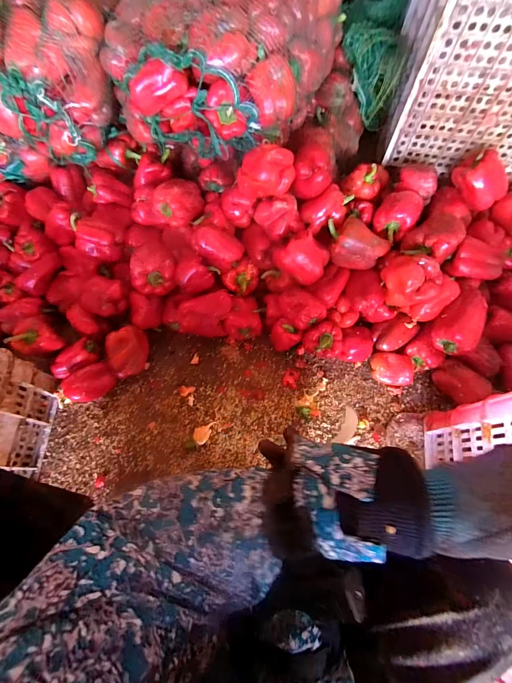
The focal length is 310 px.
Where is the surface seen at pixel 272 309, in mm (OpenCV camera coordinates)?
(39, -73, 765)

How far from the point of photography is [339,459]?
0.773ft

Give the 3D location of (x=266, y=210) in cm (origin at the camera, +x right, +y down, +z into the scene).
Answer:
(2.2, -29.1, 72.2)

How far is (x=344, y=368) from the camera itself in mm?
785

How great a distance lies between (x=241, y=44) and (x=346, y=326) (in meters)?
0.568

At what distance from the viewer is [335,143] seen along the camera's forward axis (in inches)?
31.59

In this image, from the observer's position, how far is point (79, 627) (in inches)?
6.90

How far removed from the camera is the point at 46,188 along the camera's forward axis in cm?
88.2

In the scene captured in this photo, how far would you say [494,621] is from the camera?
273 millimetres

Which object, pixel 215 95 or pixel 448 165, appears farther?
pixel 448 165

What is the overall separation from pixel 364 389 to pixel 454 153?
59.8 cm

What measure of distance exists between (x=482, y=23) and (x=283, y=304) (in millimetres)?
579

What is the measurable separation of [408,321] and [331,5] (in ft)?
2.183

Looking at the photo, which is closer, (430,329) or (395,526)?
(395,526)

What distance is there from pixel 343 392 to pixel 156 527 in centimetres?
59.9

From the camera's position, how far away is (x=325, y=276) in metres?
0.742

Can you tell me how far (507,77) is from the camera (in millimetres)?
642

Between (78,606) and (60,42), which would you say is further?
(60,42)

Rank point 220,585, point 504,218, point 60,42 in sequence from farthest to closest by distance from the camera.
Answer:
point 504,218 → point 60,42 → point 220,585

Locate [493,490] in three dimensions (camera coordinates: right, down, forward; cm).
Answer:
(14.6, 9.3, 19.6)

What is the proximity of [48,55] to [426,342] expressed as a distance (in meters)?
0.965

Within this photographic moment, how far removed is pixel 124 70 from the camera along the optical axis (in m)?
0.627

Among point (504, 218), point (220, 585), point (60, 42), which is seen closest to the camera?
point (220, 585)
